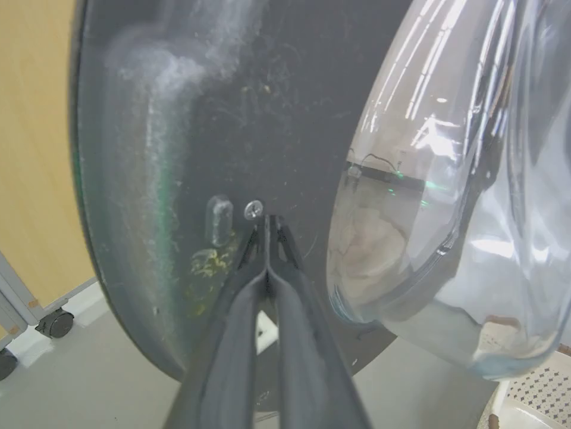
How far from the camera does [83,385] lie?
1.982ft

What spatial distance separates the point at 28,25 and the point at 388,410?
972mm

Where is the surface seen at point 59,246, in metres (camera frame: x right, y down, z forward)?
(-0.567, 0.081, 0.696)

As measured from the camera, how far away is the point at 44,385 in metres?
0.606

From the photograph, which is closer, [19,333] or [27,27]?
[27,27]

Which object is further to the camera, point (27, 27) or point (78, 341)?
point (78, 341)

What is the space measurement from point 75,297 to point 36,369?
0.213 metres

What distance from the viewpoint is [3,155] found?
0.548 metres

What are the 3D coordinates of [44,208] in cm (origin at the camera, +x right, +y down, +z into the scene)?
(-56.2, -1.4, 64.1)

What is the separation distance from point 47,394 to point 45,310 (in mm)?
219

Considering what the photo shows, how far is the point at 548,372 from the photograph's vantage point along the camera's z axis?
17.90 inches

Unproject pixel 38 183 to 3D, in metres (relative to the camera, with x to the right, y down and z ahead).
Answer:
(-0.555, -0.068, 0.615)

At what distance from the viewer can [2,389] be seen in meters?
0.599

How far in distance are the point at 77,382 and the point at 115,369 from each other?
0.082 metres

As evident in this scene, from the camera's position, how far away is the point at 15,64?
1.654ft

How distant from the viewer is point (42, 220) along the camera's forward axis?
648 millimetres

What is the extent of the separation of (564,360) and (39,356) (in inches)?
41.81

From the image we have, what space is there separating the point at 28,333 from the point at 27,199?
37.8 centimetres

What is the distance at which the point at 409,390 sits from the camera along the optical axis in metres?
0.540

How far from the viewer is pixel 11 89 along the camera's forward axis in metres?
0.514
